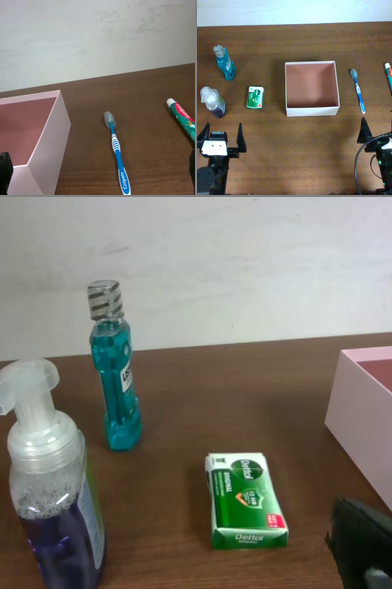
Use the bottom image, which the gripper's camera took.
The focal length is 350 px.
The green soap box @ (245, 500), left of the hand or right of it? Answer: The answer is right.
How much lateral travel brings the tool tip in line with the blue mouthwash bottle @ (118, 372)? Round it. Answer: Probably 4cm left.
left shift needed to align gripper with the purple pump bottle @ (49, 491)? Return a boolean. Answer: true
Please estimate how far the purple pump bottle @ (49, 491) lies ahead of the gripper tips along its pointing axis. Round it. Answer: The purple pump bottle @ (49, 491): 8cm.
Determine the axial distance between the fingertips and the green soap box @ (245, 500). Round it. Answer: Roughly 14cm.
